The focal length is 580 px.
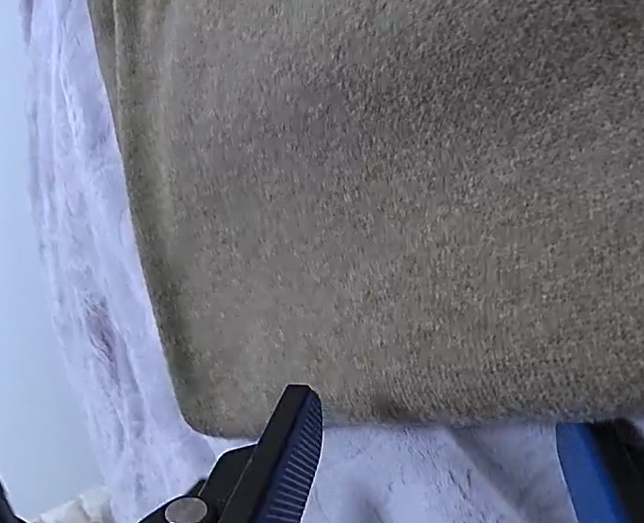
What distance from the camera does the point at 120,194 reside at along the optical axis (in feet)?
1.106

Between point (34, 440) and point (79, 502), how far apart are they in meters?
0.309

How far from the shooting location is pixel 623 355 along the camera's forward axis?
8.0 centimetres

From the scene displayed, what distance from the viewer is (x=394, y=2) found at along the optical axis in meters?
0.109

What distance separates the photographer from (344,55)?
0.410 ft

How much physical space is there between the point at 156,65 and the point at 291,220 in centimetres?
12.0

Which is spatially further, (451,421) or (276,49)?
(276,49)

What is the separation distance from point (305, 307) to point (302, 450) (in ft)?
0.172

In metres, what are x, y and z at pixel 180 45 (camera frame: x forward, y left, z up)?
(0.204, 0.056, 0.080)

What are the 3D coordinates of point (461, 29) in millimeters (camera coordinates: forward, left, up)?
(97, -24, 42)

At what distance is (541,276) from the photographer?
0.306 feet

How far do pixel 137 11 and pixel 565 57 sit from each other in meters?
0.224

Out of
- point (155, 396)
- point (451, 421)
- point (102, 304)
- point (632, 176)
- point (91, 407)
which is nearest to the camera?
point (632, 176)

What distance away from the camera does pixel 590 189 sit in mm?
83

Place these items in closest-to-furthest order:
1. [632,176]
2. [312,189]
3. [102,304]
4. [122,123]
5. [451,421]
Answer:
1. [632,176]
2. [451,421]
3. [312,189]
4. [122,123]
5. [102,304]

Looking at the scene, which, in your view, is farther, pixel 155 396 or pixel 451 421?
pixel 155 396

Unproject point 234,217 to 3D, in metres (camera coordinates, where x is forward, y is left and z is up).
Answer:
(0.185, 0.029, 0.014)

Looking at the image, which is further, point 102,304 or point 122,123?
point 102,304

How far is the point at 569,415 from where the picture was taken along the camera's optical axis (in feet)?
0.305

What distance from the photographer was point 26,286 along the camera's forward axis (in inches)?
52.68

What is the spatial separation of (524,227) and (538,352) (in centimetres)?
2.2

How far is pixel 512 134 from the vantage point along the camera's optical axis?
94 millimetres
